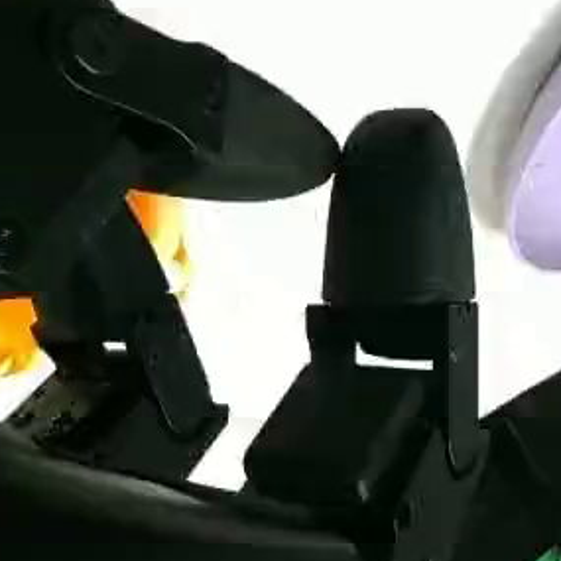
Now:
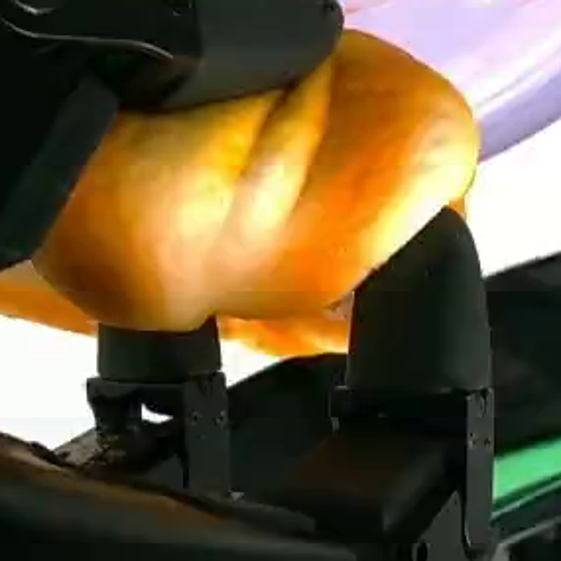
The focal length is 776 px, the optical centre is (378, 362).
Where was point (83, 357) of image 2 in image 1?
hidden
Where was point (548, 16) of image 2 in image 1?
out of view
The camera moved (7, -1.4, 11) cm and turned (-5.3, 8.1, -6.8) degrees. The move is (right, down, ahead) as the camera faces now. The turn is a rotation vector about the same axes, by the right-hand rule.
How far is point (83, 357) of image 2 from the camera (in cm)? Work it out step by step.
Same point in image 1: hidden, so can't triangulate
Depth by eye ≈ 38.1 cm
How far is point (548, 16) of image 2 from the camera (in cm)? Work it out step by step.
Same point in image 1: out of view, so can't triangulate
Depth by eye ≈ 29.1 cm
